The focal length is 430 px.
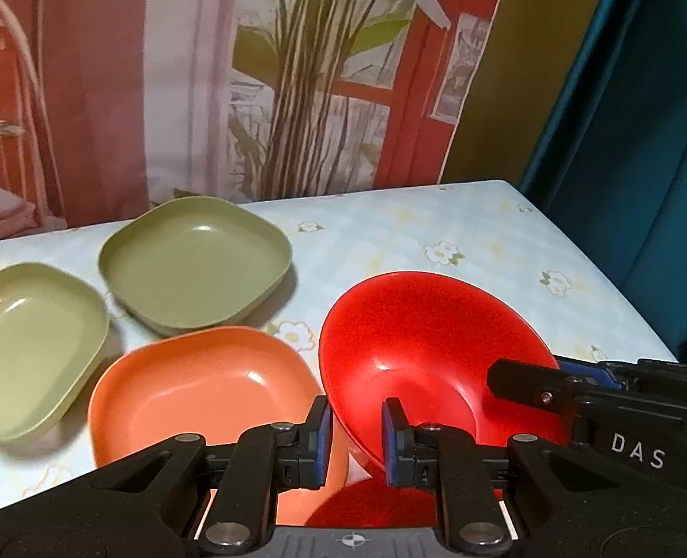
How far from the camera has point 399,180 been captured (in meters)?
0.566

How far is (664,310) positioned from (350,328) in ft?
1.450

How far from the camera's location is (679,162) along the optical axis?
0.356 m

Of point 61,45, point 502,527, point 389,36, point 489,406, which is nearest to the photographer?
point 502,527

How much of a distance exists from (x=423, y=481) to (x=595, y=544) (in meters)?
0.053

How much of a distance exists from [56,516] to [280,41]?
445mm

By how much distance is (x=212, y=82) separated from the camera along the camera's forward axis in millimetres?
404

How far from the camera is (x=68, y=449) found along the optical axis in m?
0.222

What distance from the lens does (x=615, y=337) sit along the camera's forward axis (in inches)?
15.57

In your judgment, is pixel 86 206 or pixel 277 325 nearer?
pixel 277 325

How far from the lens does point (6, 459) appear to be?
202 mm

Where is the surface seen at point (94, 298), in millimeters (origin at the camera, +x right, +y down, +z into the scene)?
(-184, 12, 281)

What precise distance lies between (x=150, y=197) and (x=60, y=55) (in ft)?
0.679

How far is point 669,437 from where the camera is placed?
0.096 m

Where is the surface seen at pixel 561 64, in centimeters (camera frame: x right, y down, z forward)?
(35.4, -35.9, 58.3)

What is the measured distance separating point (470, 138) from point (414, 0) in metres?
0.267

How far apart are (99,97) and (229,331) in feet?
0.969

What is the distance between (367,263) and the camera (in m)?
0.408

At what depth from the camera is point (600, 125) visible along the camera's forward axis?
1.693 ft

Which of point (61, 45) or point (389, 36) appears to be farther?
point (389, 36)

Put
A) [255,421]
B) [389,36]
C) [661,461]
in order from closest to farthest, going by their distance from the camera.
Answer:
[661,461]
[255,421]
[389,36]

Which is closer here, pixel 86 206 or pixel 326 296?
pixel 326 296

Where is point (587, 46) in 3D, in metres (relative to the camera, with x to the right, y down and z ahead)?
(0.392, -0.386, 0.548)
